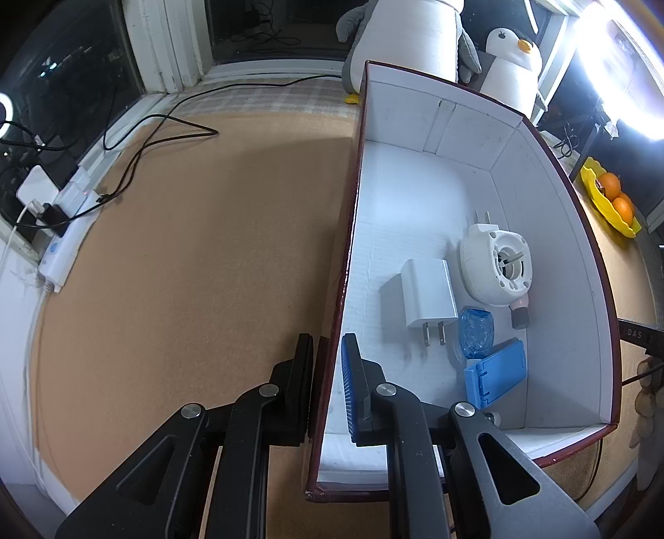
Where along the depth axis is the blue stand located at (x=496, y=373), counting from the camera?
15.3 centimetres.

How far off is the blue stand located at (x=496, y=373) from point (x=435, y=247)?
12.0 centimetres.

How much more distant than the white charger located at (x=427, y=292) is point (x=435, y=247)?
4.4 centimetres.

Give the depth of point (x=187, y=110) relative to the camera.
31.5 centimetres.

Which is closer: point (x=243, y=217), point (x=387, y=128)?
Point (x=243, y=217).

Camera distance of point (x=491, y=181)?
26.3 centimetres.

